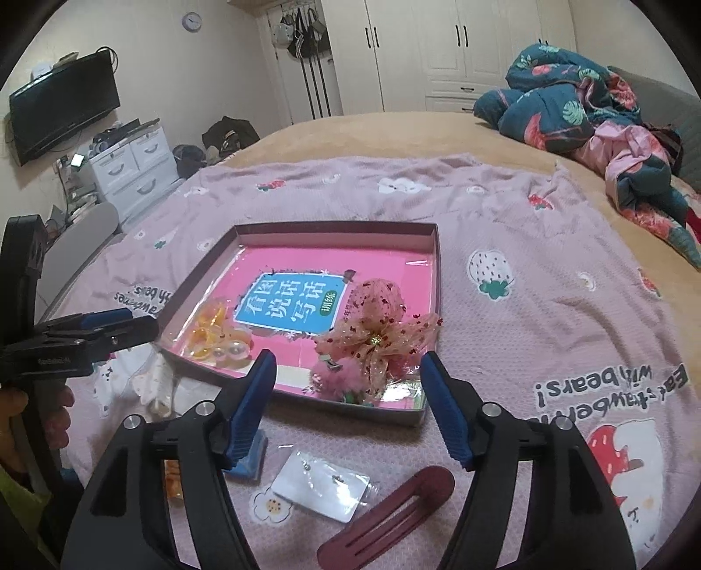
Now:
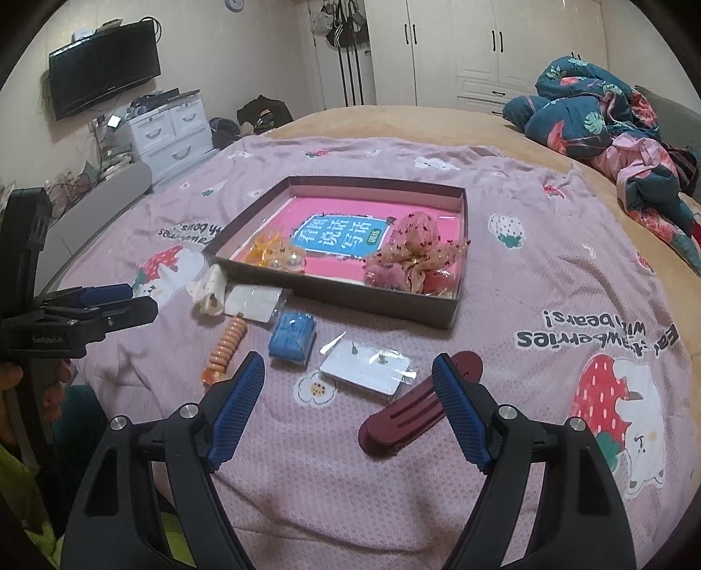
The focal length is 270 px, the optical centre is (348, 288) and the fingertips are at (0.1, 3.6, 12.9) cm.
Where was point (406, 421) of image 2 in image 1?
[365, 546]
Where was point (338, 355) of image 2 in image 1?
[289, 471]
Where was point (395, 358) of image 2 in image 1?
[352, 478]
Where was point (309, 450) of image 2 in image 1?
[272, 565]
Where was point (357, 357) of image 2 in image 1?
[310, 476]
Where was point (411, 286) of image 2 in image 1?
[370, 379]
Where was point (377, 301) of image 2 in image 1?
[328, 408]
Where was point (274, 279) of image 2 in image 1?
[215, 377]
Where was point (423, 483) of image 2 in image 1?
out of view
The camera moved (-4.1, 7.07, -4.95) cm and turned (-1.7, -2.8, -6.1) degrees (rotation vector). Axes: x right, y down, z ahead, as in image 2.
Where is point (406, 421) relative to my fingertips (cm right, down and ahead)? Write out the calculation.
In image 1: (365, 546)
Lens distortion: too large to triangulate
Depth ≈ 16.4 cm
Right of the camera ≈ 4.0 cm
Down from the camera ≈ 9.0 cm
Offset = (right, down, depth) - fingertips = (4.0, 9.0, 16.4) - (0.1, 3.6, 12.9) = (3.9, 5.4, 3.5) cm
Between the fingers? no
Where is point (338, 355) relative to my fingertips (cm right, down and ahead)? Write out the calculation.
In image 1: (289, 471)
Lens distortion: too large to triangulate
Depth ≈ 21.8 cm
Right of the camera ≈ -0.8 cm
Down from the camera ≈ 5.6 cm
Offset = (right, down, depth) - fingertips = (-0.8, 5.6, 21.8) - (0.1, 3.6, 12.9) = (-0.9, 2.0, 8.9) cm
Between the fingers? no
